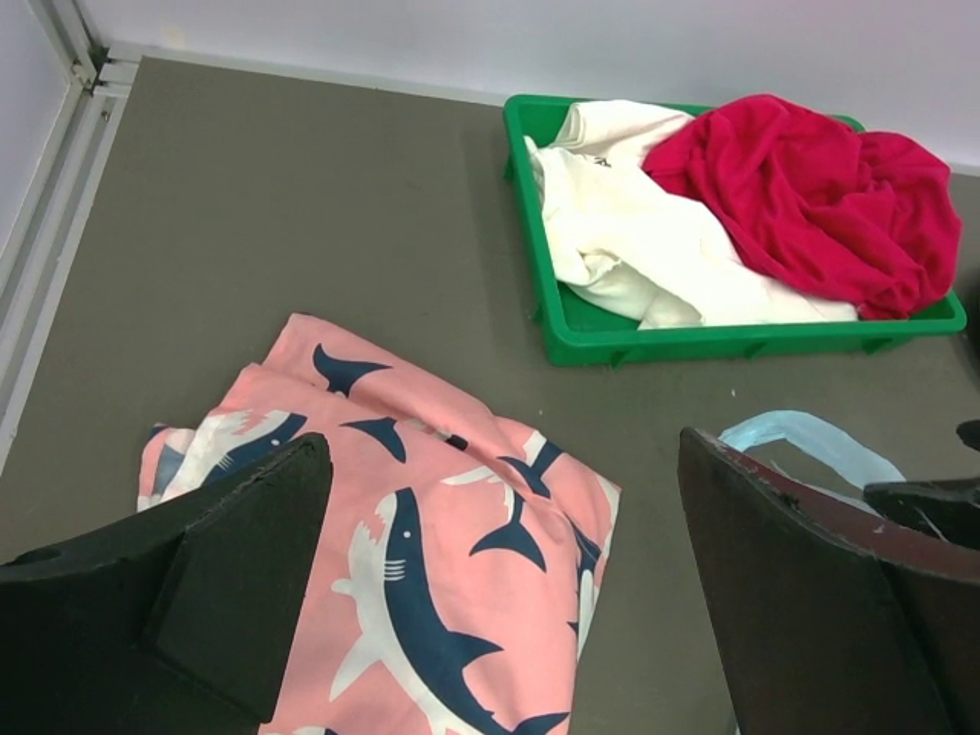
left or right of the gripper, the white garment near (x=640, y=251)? Pretty sure it's right.
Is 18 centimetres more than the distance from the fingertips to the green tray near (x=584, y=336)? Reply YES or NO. NO.
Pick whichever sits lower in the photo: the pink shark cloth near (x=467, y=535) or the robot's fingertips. The pink shark cloth near (x=467, y=535) is lower in the photo.
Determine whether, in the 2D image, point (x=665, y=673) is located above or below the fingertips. Point (x=665, y=673) appears below the fingertips in the 2D image.
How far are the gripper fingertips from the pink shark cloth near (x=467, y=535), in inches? Something like 8 inches.
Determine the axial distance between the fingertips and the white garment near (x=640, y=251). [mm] 310 millimetres forward.
